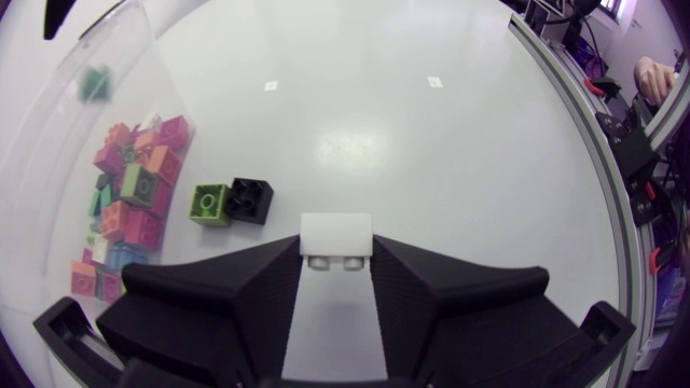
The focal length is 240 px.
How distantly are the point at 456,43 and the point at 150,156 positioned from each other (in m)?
0.417

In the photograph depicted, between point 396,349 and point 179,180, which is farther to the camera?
point 179,180

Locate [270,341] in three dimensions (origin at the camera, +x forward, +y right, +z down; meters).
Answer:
(0.060, -0.020, 0.050)

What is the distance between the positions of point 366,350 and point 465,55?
0.367 metres

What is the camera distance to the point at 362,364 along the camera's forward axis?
0.132 meters

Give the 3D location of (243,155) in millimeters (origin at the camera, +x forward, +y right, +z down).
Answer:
(229, -90, -20)

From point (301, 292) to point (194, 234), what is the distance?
112mm

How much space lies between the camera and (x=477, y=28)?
328mm

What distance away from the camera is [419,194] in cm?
19.2

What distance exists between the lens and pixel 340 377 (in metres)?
0.128

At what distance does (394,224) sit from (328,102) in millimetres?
145

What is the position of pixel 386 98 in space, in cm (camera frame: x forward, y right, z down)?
(24.8, 5.5, -8.3)

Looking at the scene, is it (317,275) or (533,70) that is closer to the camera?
(317,275)

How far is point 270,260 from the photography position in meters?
0.065

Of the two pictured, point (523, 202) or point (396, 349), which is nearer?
point (396, 349)

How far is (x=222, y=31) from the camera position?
1.300 ft

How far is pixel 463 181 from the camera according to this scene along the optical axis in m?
0.193

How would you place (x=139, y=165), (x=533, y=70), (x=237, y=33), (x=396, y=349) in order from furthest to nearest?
(x=237, y=33)
(x=533, y=70)
(x=139, y=165)
(x=396, y=349)

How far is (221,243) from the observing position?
18.7 cm

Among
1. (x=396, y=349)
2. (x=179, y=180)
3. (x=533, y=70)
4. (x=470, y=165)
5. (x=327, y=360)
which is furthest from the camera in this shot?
(x=533, y=70)

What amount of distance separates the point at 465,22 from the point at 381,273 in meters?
0.470

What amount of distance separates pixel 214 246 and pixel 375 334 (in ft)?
0.484

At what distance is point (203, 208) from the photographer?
18.3cm
